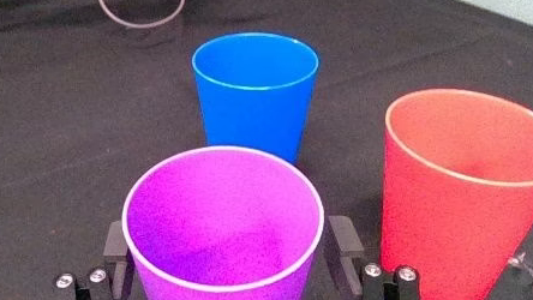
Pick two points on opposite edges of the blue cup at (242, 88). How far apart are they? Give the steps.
Real size: about 5.7 cm
Edges: (196, 79), (309, 103)
Size in the image = sqrt((309 - 196)^2 + (103 - 79)^2) = 116 px
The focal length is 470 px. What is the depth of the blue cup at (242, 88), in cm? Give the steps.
Distance = focal length * real size / size in the image = 470 * 5.7 / 116 = 23.1 cm
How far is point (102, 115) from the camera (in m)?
0.352
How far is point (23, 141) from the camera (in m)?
0.327
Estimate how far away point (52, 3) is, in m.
0.569
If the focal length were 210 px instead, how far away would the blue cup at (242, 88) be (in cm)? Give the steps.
Distance = focal length * real size / size in the image = 210 * 5.7 / 116 = 10.3 cm
